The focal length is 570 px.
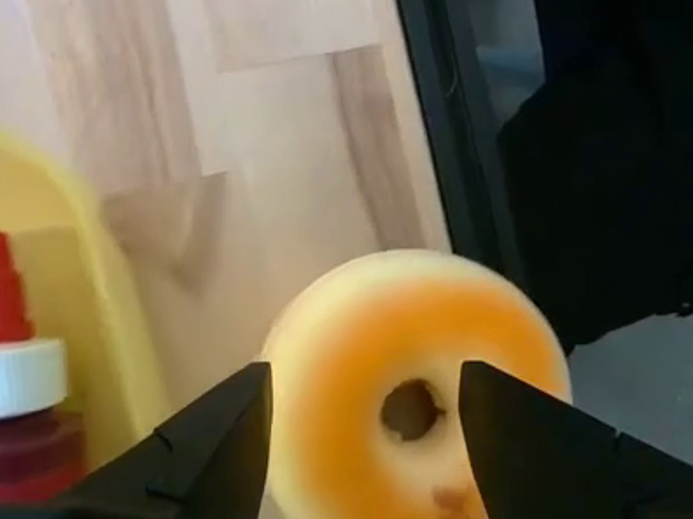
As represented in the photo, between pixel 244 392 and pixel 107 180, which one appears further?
pixel 107 180

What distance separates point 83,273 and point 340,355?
0.072 metres

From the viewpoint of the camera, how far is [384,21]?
16.3 cm

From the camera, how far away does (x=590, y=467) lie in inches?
2.62

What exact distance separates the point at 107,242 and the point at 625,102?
1.293 feet

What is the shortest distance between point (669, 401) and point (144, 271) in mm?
1130

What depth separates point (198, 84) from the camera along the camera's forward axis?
152mm

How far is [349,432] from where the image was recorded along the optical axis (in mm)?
128

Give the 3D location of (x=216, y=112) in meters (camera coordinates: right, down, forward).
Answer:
(-0.035, -0.039, 0.152)

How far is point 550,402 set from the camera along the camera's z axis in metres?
0.087

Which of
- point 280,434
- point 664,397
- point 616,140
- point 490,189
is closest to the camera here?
point 280,434

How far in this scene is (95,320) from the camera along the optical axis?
0.144m

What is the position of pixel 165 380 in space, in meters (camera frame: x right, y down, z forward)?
(-0.049, 0.032, 0.148)

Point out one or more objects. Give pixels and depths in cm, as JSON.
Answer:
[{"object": "orange-glazed doughnut", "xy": [410, 408], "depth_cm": 13.7}, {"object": "yellow bin", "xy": [130, 287], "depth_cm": 14.7}]

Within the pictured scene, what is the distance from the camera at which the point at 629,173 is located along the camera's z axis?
419mm

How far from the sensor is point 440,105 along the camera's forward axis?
165 mm

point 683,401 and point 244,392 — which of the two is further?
point 683,401
